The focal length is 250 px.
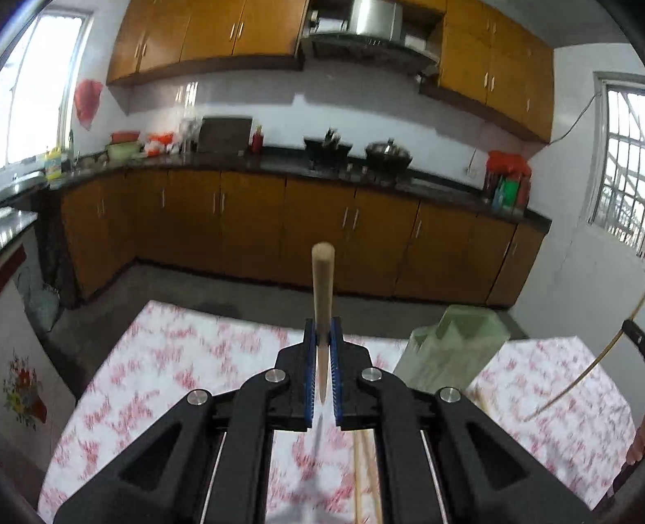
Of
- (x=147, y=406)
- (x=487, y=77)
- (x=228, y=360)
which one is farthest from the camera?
(x=487, y=77)

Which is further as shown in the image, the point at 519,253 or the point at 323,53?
the point at 519,253

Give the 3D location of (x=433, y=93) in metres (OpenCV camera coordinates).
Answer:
(0.797, -1.212, 1.391)

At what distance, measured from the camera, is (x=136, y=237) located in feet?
4.77

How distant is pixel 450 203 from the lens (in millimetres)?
1343

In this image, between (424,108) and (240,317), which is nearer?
(240,317)

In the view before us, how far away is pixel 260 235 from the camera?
4.752 ft

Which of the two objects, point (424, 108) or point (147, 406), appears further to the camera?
point (424, 108)

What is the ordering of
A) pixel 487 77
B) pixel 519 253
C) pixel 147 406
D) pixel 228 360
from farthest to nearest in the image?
1. pixel 519 253
2. pixel 487 77
3. pixel 228 360
4. pixel 147 406

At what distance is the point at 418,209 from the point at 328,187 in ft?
1.75

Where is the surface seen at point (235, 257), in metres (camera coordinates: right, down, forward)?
(-0.543, -0.027, 1.519)

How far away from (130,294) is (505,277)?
2.65 meters

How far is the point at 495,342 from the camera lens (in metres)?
0.26

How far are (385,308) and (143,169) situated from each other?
72.57 inches

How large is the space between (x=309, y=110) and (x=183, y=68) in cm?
104.8

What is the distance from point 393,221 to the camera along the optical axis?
4.604 feet

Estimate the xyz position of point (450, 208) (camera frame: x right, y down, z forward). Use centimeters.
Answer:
(76.9, -32.3, 135.5)

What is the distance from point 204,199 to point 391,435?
5.030 feet

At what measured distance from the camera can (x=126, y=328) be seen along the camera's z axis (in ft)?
3.38

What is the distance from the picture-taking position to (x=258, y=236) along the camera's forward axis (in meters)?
1.45

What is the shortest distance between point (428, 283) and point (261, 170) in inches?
49.60

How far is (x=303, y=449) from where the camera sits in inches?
9.60

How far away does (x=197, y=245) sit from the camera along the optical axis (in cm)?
147.9
